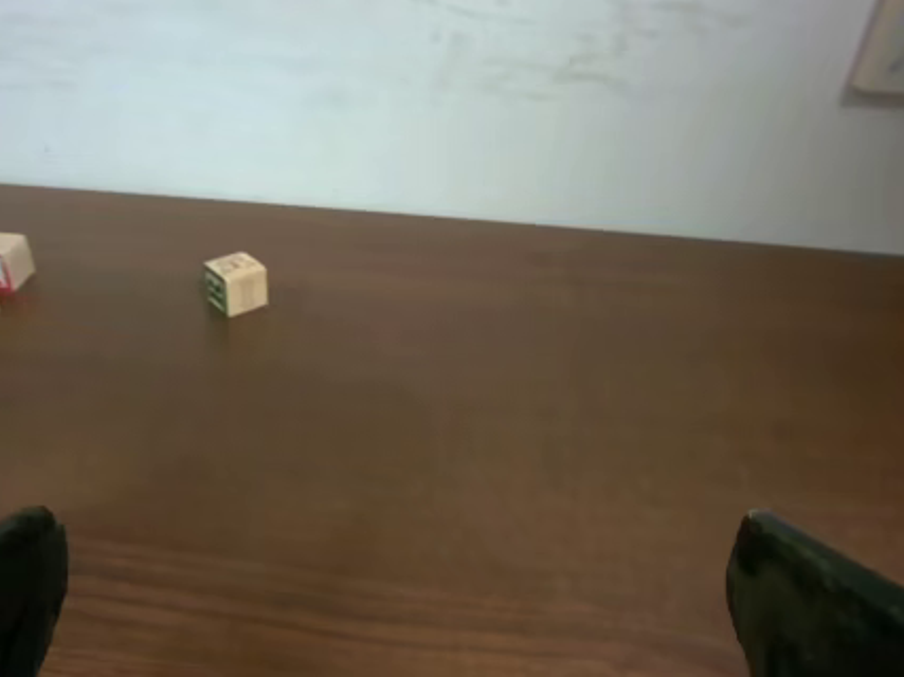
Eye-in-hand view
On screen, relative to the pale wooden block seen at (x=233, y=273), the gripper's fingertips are lower.
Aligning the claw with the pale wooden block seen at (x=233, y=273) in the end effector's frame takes 4.3in to the left and 4.2in down.
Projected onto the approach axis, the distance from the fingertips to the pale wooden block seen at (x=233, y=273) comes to 13.7in.
